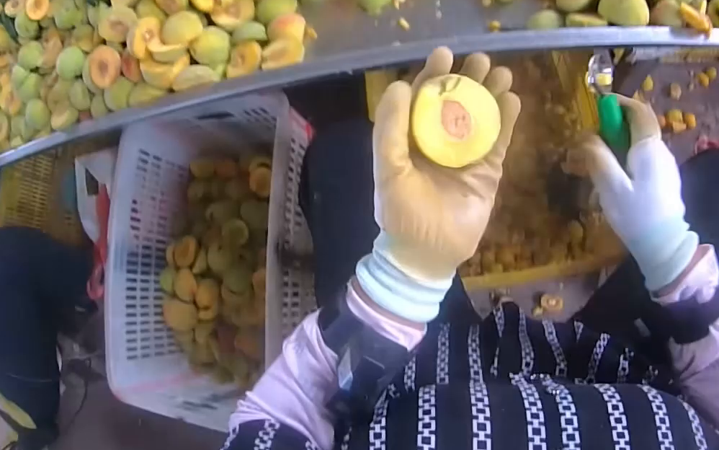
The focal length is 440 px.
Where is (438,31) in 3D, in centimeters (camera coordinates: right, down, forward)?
(9.3, -23.9, 50.1)

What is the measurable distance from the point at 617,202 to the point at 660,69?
793 millimetres

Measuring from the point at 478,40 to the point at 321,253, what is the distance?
0.962ft

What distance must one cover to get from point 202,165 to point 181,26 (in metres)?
0.477

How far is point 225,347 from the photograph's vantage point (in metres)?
0.850

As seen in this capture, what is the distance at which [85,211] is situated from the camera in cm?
79.9

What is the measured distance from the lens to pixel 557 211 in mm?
677

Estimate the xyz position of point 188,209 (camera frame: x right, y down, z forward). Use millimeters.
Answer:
(-380, -32, 929)

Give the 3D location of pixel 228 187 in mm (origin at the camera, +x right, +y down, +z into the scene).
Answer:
(-283, -77, 921)

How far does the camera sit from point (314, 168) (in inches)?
18.97

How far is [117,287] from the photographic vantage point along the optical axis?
0.724 m

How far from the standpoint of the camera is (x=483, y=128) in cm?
28.1

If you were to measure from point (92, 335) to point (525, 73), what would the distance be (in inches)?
47.07

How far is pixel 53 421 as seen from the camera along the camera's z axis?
79.7 centimetres

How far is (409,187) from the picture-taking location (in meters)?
0.278

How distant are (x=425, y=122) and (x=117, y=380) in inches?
28.48

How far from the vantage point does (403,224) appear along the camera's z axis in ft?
0.913
